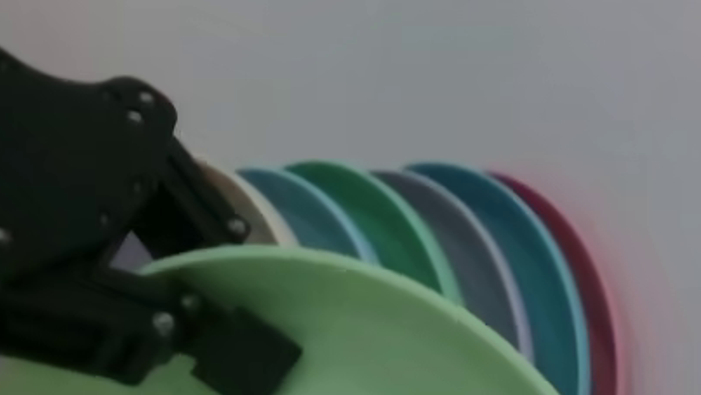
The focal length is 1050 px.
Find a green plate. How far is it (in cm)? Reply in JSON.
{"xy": [407, 247], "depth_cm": 41.4}
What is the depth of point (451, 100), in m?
0.536
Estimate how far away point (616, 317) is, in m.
0.473
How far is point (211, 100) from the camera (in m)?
0.687
